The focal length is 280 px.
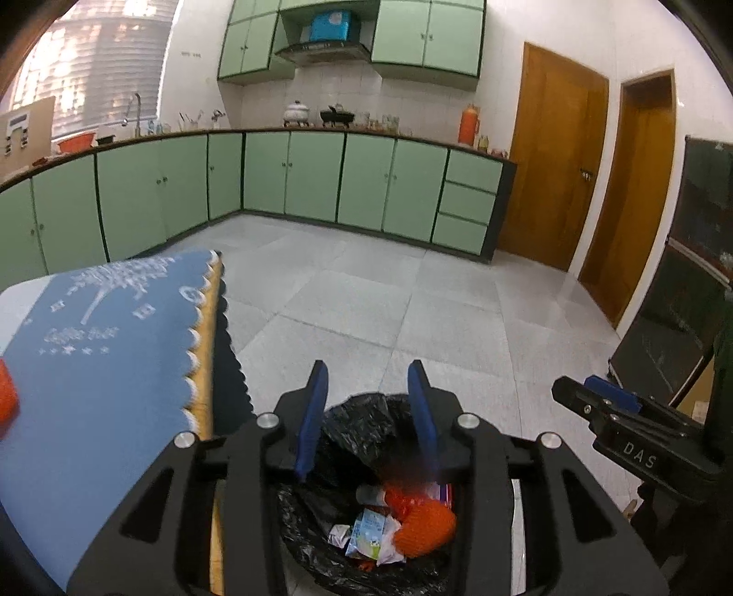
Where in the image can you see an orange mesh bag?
(426, 527)

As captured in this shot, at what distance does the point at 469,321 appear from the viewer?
4.197 ft

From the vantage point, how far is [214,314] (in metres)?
0.291

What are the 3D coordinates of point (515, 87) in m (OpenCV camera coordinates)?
(1.249, -1.815, 1.629)

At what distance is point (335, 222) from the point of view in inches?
84.12

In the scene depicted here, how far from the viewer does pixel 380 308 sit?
1.280 m

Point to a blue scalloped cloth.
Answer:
(115, 344)

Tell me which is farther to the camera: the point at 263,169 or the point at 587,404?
the point at 263,169

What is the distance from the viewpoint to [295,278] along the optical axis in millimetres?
1413

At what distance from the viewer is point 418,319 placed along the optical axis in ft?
4.062

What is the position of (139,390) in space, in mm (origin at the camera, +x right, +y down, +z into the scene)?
(-183, 72, 161)

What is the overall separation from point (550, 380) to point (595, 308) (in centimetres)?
120.1

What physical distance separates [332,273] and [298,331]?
52.6 centimetres

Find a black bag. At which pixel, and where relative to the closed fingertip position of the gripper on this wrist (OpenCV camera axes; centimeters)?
[362,413], offset (-0.9, 14.6, 29.9)

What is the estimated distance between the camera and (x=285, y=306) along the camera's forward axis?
119.0 centimetres

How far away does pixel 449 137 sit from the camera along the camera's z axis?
2.038 meters

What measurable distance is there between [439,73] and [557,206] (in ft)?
5.006

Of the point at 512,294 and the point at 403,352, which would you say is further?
the point at 512,294

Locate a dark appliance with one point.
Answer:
[678, 298]

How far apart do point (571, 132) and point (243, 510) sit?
112.44 inches
